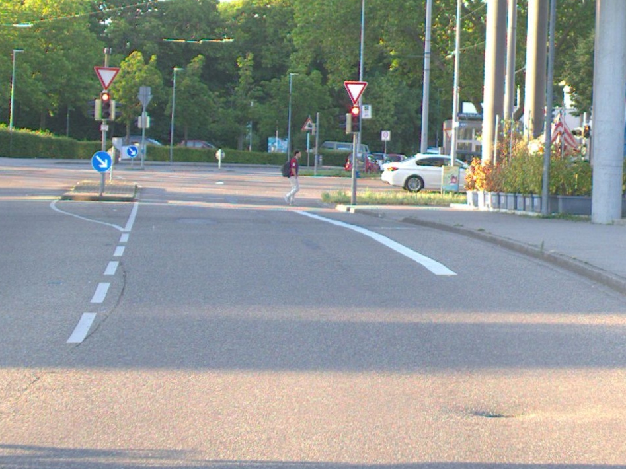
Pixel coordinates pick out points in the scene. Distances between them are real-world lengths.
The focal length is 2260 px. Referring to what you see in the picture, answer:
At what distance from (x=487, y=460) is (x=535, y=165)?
46.3 meters

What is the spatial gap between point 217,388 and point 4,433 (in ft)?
8.21

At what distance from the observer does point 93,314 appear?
65.2 feet

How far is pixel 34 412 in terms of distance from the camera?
12.7m

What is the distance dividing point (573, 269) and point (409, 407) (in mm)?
14909

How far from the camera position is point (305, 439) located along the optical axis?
11711 mm

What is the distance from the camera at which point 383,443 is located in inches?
455

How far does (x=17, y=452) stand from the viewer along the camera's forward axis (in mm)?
11049

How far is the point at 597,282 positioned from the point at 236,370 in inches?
420

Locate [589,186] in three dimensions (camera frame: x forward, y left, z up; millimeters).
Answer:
(50554, -6191, 1070)

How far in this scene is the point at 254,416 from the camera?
12.6m

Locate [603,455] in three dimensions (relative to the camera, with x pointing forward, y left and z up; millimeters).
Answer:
(11282, -1447, -1095)

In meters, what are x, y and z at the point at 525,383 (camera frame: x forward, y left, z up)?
(14.50, -1.37, -0.95)

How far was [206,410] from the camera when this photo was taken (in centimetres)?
1286

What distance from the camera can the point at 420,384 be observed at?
1437cm

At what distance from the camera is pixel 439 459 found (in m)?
11.0

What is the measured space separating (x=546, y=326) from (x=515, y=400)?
210 inches

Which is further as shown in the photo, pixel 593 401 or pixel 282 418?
pixel 593 401

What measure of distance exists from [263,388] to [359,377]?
852 millimetres

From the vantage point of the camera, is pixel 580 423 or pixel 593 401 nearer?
pixel 580 423

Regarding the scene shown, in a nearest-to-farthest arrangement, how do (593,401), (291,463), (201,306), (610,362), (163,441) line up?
(291,463), (163,441), (593,401), (610,362), (201,306)

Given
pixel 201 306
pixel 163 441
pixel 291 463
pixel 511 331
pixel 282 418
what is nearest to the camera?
pixel 291 463

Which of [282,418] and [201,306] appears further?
[201,306]
